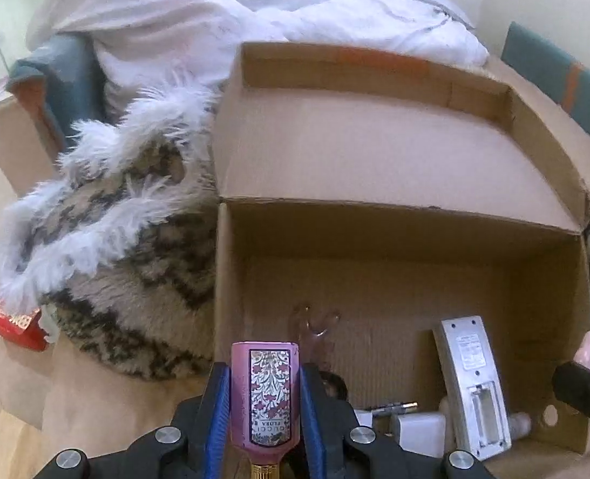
**What's the distance from my viewpoint to the white duvet seen at (241,9)?**
15.4 inches from the camera.

**How far does the camera sit from the open cardboard box seen at (398,241)?**
The depth is 9.4 inches.

**Looking at this photo, what's the depth of the pink perfume bottle seen at (265,398)?**
About 4.1 inches from the camera.

**What's the camera's distance to the spot at pixel (71,399)?**
I'd say 9.0 inches.

**Estimate how far the white duvet seen at (241,9) lies from the white remote seen at (473,387) in the physical scene.**
Around 20.6 inches.

**what is distance of the white remote seen at (473,387) to the camera**
Maybe 8.5 inches.

**Order the white charger plug seen at (422,433) and the spot at pixel (136,39) by distance to the camera: which is closest?**
The nearer one is the white charger plug seen at (422,433).

